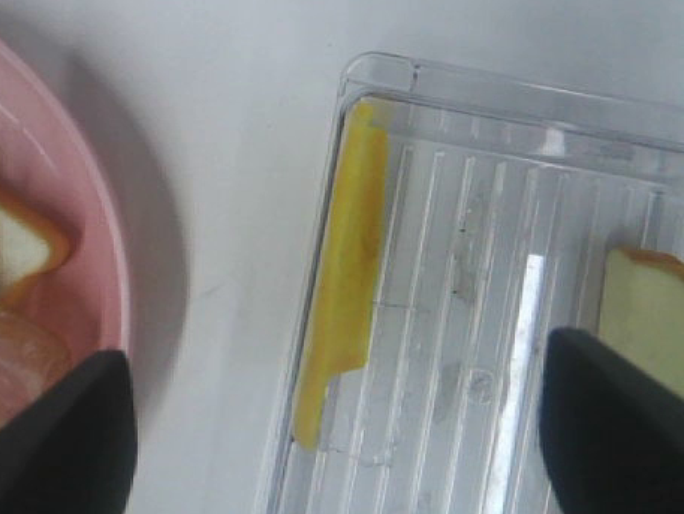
Query: What depth would a depth sensor at the camera report for the spot at pixel (370, 265)?
Result: Approx. 9.9 inches.
Query: What depth would a depth sensor at the camera report for the spot at pixel (632, 150)?
Result: Approx. 10.3 inches.
Query: What depth would a depth sensor at the camera report for the spot at pixel (675, 375)?
Result: Approx. 8.6 inches.
Query: What depth would a depth sensor at the camera report for the spot at pixel (656, 30)?
Result: Approx. 10.2 inches.
Query: What depth would a depth sensor at the camera report for the spot at pixel (663, 358)?
Result: Approx. 8.8 inches.
Query: What depth would a depth sensor at the camera report for the spot at pixel (475, 224)?
Result: Approx. 10.2 inches.
